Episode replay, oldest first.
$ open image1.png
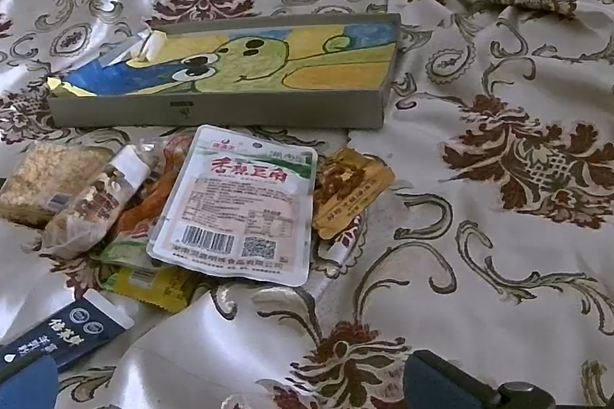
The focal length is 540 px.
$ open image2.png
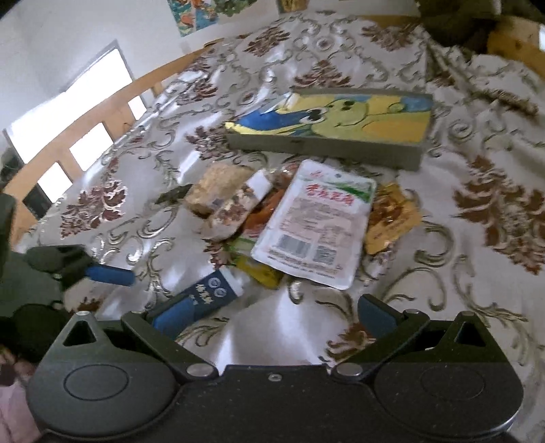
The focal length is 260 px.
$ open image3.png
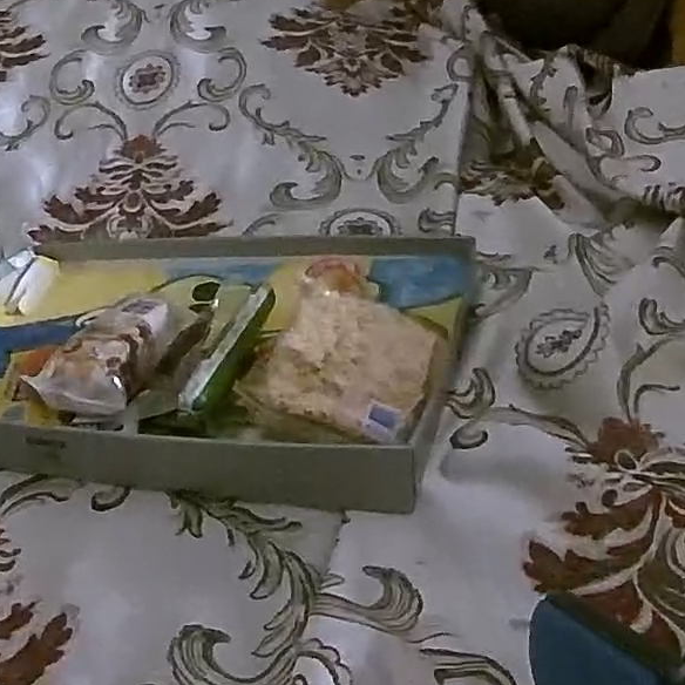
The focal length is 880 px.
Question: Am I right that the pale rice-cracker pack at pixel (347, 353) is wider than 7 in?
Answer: No

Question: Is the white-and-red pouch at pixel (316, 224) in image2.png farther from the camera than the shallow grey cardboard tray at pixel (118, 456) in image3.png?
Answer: No

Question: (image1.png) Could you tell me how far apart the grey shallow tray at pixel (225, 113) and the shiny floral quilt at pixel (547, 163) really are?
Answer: Approx. 11.1 in

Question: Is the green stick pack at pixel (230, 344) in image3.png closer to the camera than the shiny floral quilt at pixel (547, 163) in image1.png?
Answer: No

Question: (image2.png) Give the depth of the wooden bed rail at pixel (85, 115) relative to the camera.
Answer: Approx. 19.2 in

